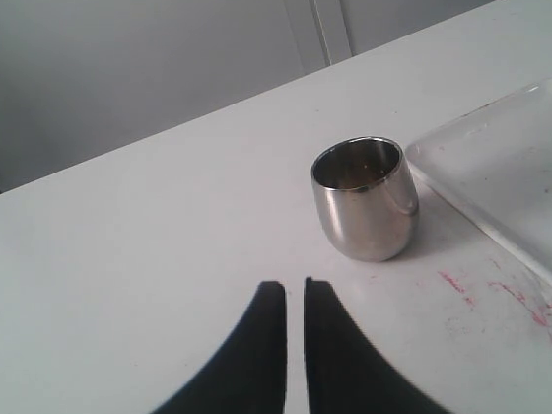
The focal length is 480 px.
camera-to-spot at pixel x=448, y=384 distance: 35.4 cm
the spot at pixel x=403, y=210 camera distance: 38.7 cm
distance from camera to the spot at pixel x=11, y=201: 73.9 cm
